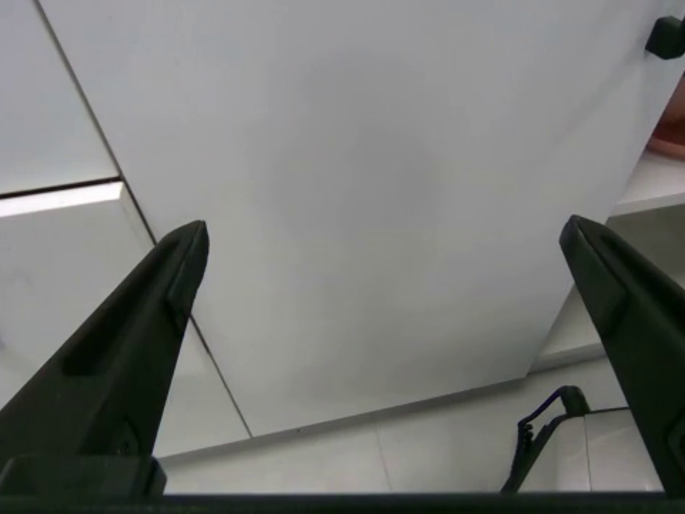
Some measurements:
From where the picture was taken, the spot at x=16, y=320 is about 33.9 cm away.
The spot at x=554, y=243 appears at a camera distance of 42.1 cm.
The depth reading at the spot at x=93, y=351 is 8.4 cm.
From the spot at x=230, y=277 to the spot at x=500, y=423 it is 53.5 cm.
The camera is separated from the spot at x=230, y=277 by 36.2 cm.
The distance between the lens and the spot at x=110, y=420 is 7.5 cm.
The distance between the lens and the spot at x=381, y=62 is 26.0 cm.
